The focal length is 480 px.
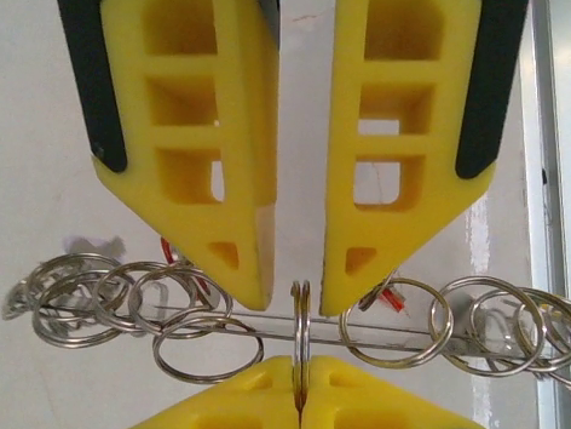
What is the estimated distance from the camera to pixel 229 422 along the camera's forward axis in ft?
0.238

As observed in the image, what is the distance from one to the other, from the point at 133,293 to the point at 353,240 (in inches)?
7.47

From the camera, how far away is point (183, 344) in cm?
25.2

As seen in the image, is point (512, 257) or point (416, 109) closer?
point (416, 109)

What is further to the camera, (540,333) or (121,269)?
(121,269)

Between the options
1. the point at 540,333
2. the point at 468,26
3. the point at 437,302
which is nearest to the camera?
the point at 468,26

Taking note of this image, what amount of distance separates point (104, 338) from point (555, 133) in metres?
0.260

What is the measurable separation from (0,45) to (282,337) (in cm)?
23.0

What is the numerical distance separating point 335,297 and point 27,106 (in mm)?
253

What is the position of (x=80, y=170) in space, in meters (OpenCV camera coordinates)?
(-0.113, -0.024, 0.263)

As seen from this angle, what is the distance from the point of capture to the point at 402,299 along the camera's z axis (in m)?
0.247

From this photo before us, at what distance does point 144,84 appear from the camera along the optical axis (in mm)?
72

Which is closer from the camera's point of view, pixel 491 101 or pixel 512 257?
pixel 491 101

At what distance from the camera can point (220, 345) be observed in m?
0.250

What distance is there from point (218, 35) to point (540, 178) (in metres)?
0.232

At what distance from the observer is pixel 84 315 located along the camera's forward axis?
0.243 metres

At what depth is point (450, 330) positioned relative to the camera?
235mm

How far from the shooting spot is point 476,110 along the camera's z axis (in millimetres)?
69

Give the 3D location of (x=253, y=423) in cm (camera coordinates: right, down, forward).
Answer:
(-0.5, 3.1, 7.2)

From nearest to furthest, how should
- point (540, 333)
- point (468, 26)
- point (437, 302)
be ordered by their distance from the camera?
point (468, 26), point (540, 333), point (437, 302)

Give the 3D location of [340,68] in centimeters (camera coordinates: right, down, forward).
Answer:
(0.8, -2.1, 6.8)

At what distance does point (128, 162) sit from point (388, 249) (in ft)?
0.147

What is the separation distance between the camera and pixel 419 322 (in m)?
0.246
